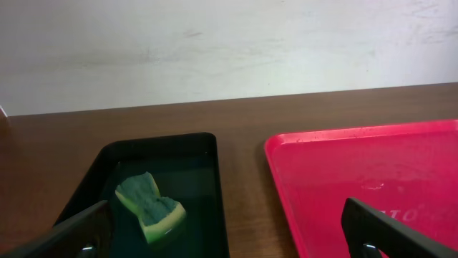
Left/right offset of the green-and-yellow sponge with respect to the end effector, in mm? Roughly is fine.

Left: 85 mm.

Distance of the black tray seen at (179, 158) from the gripper fingertips, in mm? Roughly is fine.

Approx. 329 mm.

How far ahead along the tool axis is the green-and-yellow sponge from the TCP, in mm? Roughly is fine.

Approx. 139 mm.

